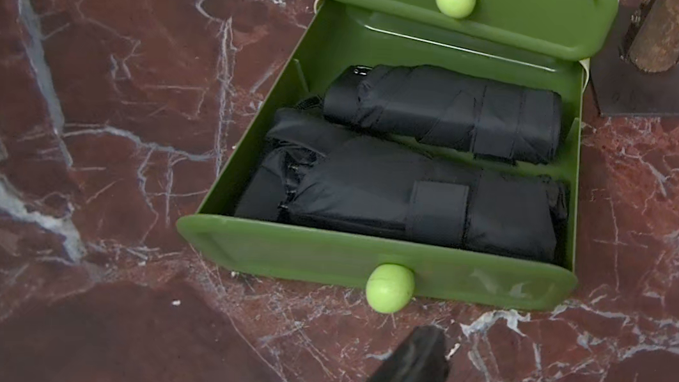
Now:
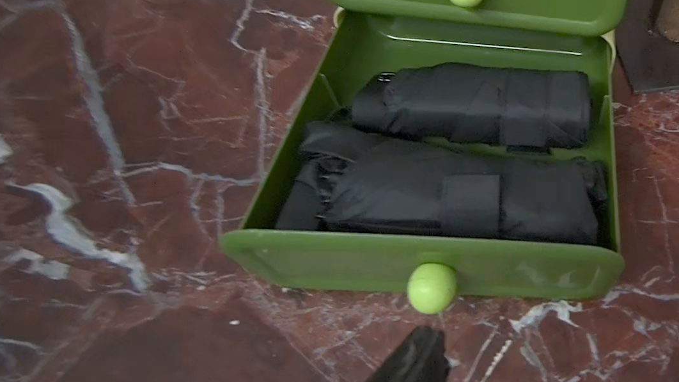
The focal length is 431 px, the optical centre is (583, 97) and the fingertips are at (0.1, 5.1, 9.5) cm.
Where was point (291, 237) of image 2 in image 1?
[255, 227]
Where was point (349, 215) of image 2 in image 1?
[314, 209]
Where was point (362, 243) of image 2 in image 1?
[326, 240]
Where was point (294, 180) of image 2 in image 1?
[258, 165]
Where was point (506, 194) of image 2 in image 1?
[472, 204]
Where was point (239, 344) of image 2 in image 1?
[179, 325]
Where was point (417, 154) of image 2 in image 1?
[389, 155]
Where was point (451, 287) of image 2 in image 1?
[409, 289]
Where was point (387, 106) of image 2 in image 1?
[361, 101]
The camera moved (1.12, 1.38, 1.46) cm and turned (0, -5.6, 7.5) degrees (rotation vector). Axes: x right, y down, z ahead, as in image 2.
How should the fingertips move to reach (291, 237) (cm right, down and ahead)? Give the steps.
Match in image 1: (255, 227)
Lens distortion: small
With the camera's turn undone = (255, 227) rotated by (0, 5.6, -7.5) degrees = (335, 255)
Shift in x = 335 - 291 = 44 px
Pixels from centre = 335 - 583 = -248 px
Depth = (focal length * move right - pixels from centre * move ahead) / shift = (431 * 1.12 - (-248) * 1.46) / 44 = (482.72 - (-362.08)) / 44 = 844.8 / 44 = 19.2 cm
Right of the camera: about -13.0 cm
Down from the camera: about 5.8 cm
Offset = (right, down, depth) - fingertips = (-13.0, 5.8, 19.2) - (0.1, 5.1, 9.5) = (-13.1, 0.7, 9.7) cm
Would closing now pinch that exact spot? no
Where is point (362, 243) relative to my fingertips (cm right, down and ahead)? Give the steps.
Match in image 1: (326, 240)
Lens distortion: small
With the camera's turn undone = (326, 240) rotated by (0, 5.6, -7.5) degrees = (399, 261)
Shift in x = 399 - 362 = 37 px
Pixels from centre = 399 - 583 = -184 px
Depth = (focal length * move right - pixels from centre * move ahead) / shift = (431 * 1.12 - (-184) * 1.46) / 37 = (482.72 - (-268.64)) / 37 = 751.36 / 37 = 20.3 cm
Right of the camera: about -10.4 cm
Down from the camera: about 6.4 cm
Offset = (right, down, depth) - fingertips = (-10.4, 6.4, 20.3) - (0.1, 5.1, 9.5) = (-10.5, 1.3, 10.8) cm
Would closing now pinch that exact spot? no
